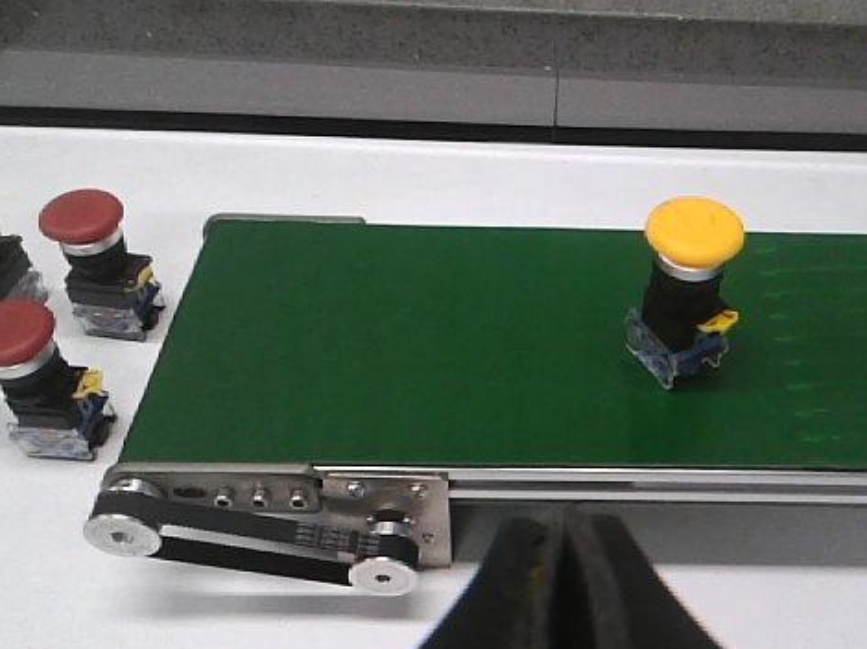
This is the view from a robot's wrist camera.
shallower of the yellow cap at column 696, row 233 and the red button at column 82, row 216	The yellow cap.
